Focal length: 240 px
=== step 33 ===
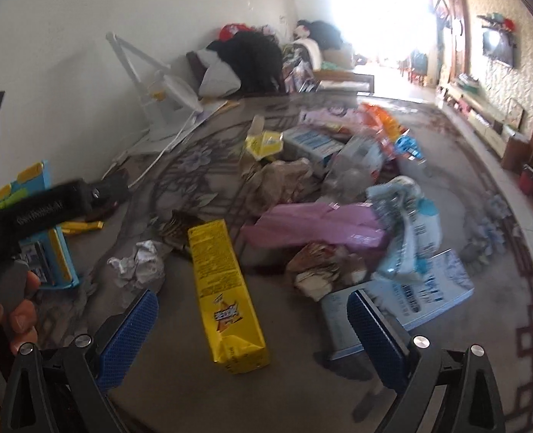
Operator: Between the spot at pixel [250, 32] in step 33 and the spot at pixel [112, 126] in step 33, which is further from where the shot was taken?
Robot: I think the spot at pixel [250, 32] in step 33.
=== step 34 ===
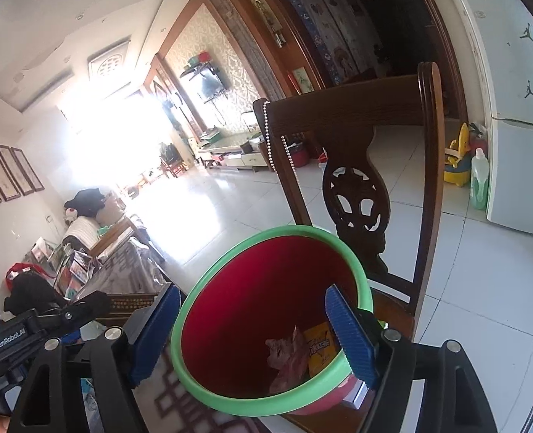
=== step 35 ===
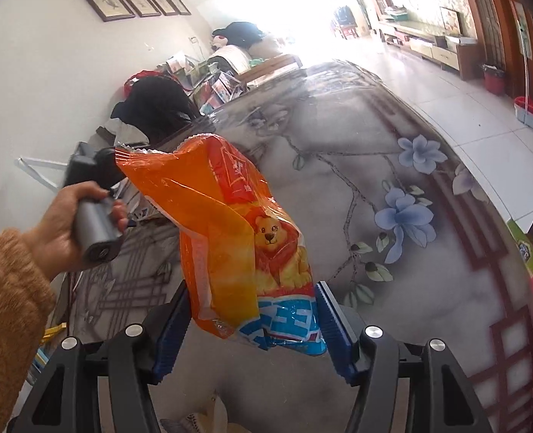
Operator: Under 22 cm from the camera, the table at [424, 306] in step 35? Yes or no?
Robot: Yes.
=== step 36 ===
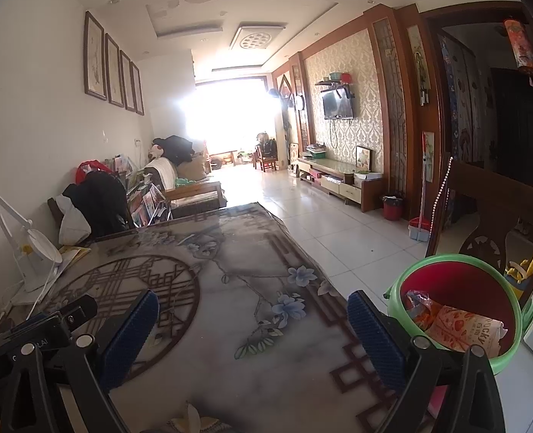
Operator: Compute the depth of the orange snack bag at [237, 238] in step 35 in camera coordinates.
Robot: The camera is 8.7 cm from the orange snack bag at [237, 238] in step 35.
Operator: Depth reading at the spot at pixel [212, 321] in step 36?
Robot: 34.8 cm from the camera.
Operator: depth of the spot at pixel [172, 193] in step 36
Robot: Its depth is about 210.5 cm.
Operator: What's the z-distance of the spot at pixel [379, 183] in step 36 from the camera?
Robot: About 252.3 cm from the camera.
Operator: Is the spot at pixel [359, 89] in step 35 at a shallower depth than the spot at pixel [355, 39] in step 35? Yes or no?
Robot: Yes.
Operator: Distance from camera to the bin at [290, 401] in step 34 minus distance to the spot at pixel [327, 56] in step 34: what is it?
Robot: Just about -165.9 cm.
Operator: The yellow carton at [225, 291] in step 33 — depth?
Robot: About 16.4 cm from the camera.
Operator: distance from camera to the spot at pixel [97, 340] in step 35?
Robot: Depth: 25.6 cm.
